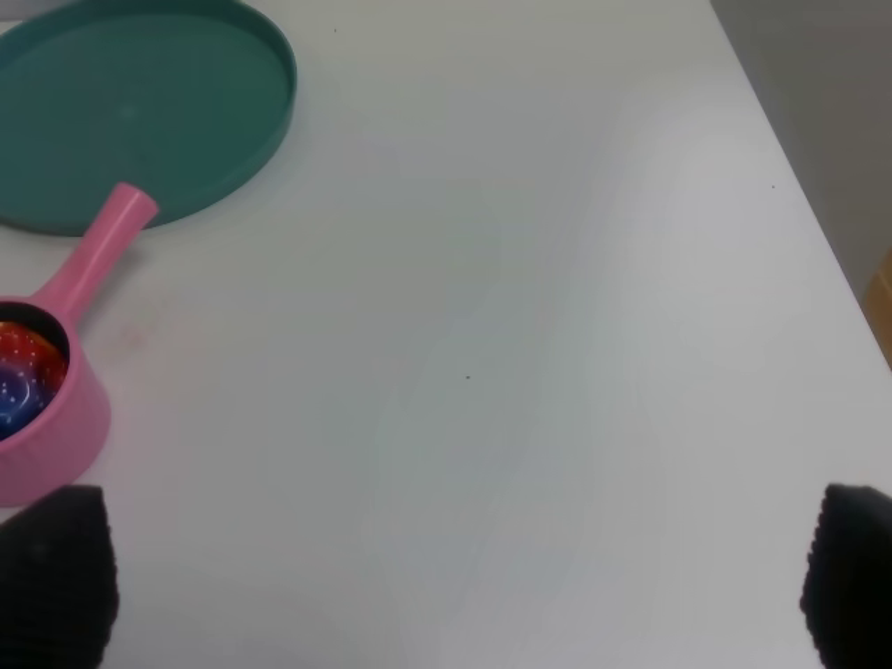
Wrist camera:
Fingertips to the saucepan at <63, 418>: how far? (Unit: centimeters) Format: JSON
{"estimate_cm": 28.9}
